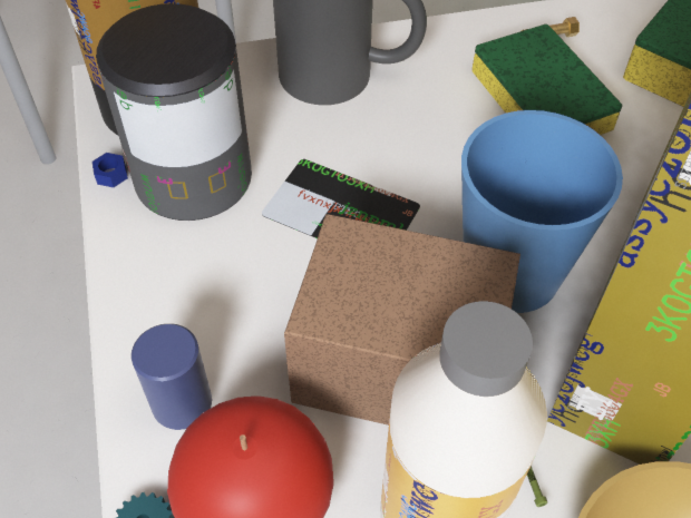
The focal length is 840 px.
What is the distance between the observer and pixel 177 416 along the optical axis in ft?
1.40

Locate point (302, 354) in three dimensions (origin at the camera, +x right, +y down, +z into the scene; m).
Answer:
(-0.020, 0.046, 0.404)

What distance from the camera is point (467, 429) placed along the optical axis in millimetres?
294

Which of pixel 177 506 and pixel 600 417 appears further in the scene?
pixel 600 417

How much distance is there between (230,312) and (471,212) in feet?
0.50

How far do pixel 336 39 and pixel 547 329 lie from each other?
0.741ft

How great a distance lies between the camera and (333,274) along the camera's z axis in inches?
16.17

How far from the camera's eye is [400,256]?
41.7 centimetres

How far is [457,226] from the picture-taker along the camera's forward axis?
521 millimetres

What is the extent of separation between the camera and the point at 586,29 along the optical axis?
0.64 meters

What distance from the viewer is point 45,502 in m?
1.20

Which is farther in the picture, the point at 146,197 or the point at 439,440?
the point at 146,197

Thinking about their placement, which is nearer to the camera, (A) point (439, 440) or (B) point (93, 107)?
(A) point (439, 440)

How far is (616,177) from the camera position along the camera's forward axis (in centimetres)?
42.2

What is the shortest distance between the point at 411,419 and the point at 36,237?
4.246 ft

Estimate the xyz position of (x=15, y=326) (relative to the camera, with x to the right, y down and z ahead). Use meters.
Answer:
(-0.528, 0.109, 1.367)

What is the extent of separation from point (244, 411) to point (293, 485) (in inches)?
1.57
